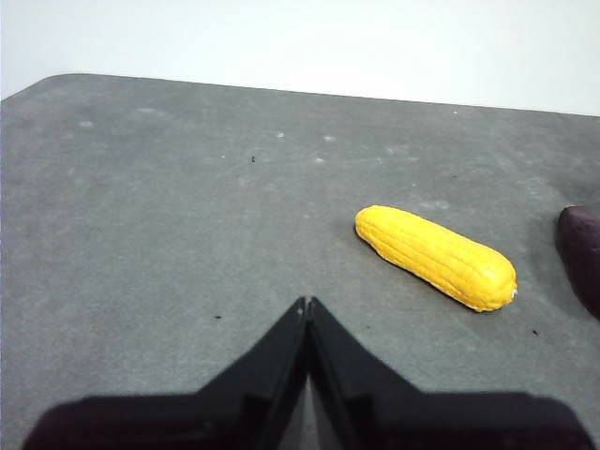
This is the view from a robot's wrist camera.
[request] If air were blown at the eggplant from the photo's middle outward, which way would the eggplant be pushed, left or right?
[reply] right
[request] Viewing this photo the right way up, on which side of the corn cob does the eggplant appear: left or right?
[reply] right
[request] To separate the corn cob from the gripper, is it good advice to move the corn cob toward the camera image's left?
[reply] no
